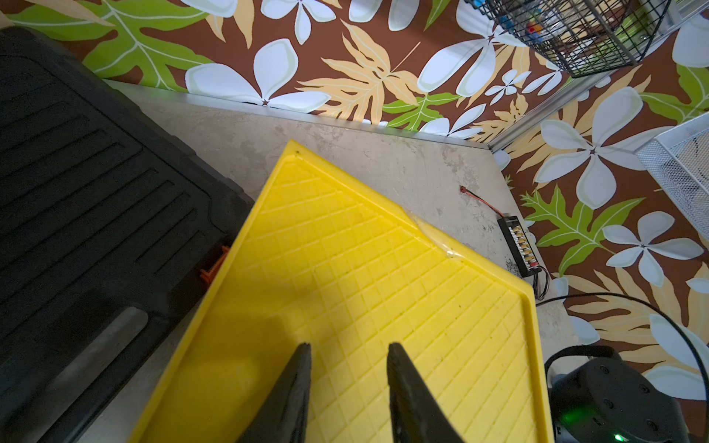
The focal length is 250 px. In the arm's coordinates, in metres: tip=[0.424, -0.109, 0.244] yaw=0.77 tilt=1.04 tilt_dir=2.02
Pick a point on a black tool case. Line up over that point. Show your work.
Black tool case: at (119, 214)
Going straight down, the gripper lands at: (321, 358)
Gap right in the picture ≈ -0.137 m
Gap up in the picture ≈ 0.098 m
Picture right, in the arm's axes = (cos(yaw), sin(yaw)) = (cos(0.77), sin(0.77)) = (0.718, 0.696)
Picture up, in the arm's axes = (-sin(yaw), cos(yaw)) = (-0.696, 0.718)
Move = gap right · picture right + gap up · picture up = -0.137 · (0.718, 0.696) + 0.098 · (-0.696, 0.718) = (-0.167, -0.025) m
Goal = tip + move = (0.424, -0.109) + (-0.167, -0.025) = (0.257, -0.134) m
Length of the move = √((-0.167)² + (-0.025)²) = 0.169 m
Lined up before the move (within 0.02 m)? 0.169 ≥ 0.02, so no
